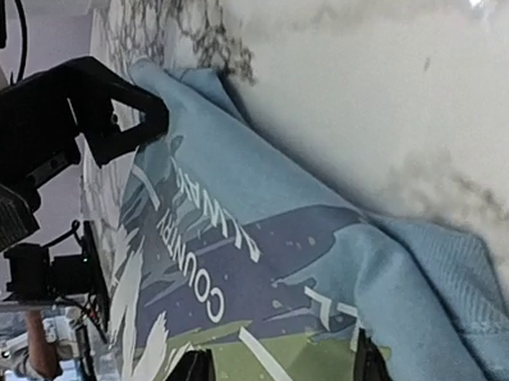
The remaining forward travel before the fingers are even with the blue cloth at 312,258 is 0.025 metres.
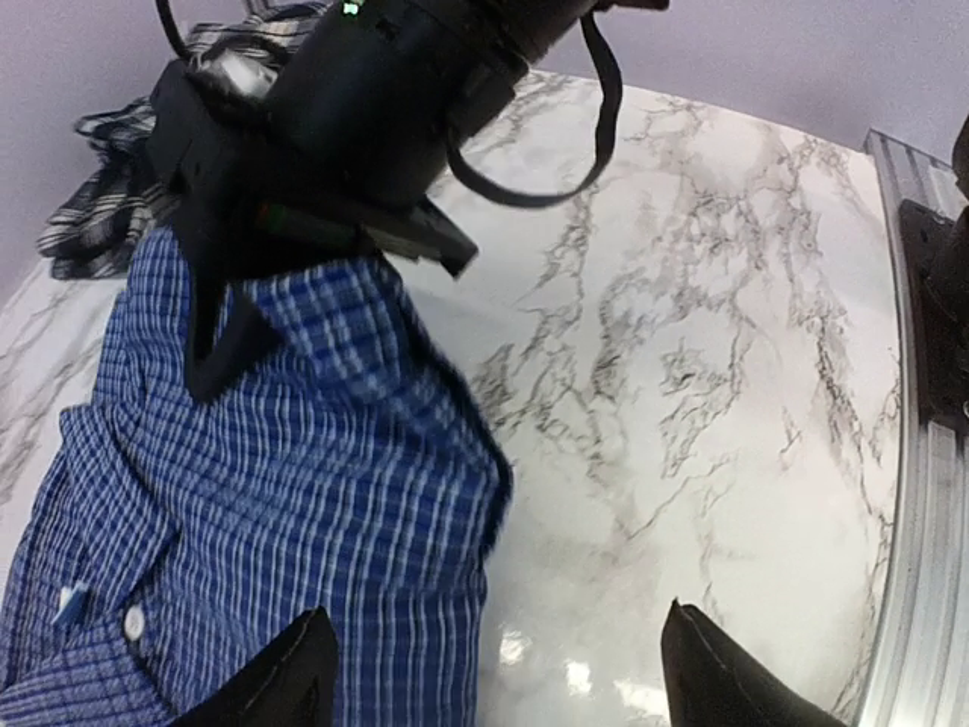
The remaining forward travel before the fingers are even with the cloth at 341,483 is 0.056 metres.
